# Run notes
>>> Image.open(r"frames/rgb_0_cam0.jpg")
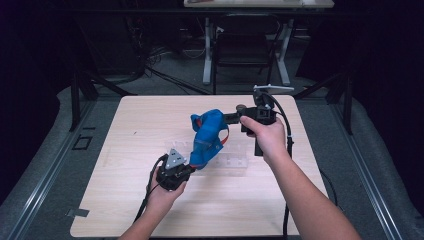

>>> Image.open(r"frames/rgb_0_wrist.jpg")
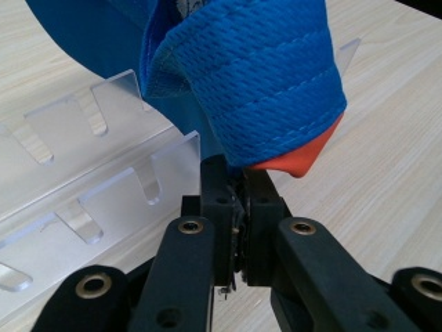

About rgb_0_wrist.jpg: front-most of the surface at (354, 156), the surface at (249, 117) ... the surface at (249, 117)
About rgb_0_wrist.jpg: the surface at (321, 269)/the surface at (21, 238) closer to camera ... the surface at (321, 269)
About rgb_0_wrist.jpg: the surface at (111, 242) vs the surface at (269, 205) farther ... the surface at (111, 242)
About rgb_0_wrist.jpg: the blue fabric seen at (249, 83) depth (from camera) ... 7.2 centimeters
